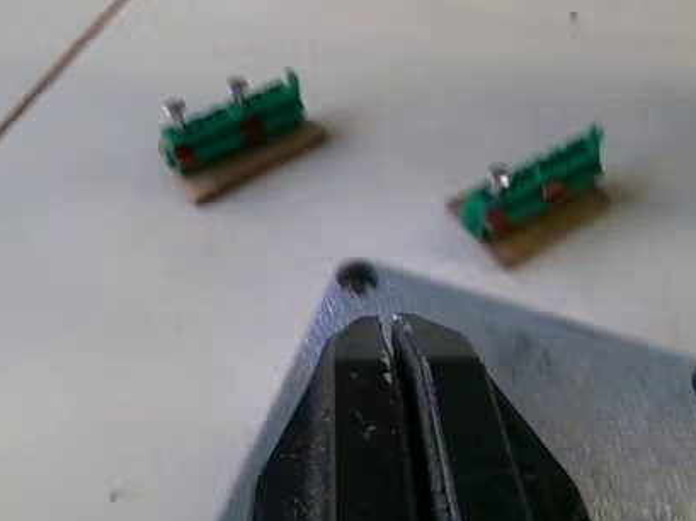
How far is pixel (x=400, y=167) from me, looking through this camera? I'd estimate 8.7 inches.
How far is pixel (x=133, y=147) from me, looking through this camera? I'd estimate 8.9 inches.
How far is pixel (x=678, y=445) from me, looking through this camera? I'd estimate 4.3 inches.
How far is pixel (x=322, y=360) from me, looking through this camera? I'd estimate 3.2 inches.
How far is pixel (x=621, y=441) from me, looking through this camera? I'd estimate 4.2 inches.
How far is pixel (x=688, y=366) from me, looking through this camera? I'd estimate 4.6 inches.
